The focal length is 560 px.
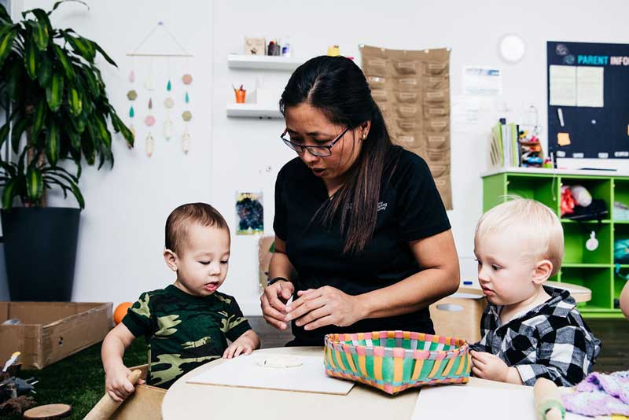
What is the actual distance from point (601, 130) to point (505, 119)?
2.60ft

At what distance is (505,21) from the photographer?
4270mm

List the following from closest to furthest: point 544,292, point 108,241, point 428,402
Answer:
point 428,402
point 544,292
point 108,241

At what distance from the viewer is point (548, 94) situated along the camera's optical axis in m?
4.31

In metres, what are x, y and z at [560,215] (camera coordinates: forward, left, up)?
(3.94, -1.73, -0.04)

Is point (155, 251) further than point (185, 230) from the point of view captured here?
Yes

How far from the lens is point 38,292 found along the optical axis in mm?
3344

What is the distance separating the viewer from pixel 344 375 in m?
0.77

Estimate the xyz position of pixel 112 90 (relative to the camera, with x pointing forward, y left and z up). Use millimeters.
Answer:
(3900, 1413, 831)

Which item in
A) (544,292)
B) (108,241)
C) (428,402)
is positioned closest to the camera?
(428,402)

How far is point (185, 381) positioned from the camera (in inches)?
31.4

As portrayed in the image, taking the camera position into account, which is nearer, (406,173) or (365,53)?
(406,173)

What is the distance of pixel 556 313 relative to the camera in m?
1.05

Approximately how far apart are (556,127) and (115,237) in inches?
133

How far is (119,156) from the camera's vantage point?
12.8ft

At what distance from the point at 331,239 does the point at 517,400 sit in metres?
0.56

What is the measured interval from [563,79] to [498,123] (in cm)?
73

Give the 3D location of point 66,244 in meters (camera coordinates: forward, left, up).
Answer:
(3.43, 1.52, -0.21)

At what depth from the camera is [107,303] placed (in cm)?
307

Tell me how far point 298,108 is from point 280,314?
1.40 feet

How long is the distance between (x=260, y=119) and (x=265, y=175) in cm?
41

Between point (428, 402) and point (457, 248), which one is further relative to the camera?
point (457, 248)

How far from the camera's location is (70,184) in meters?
3.72
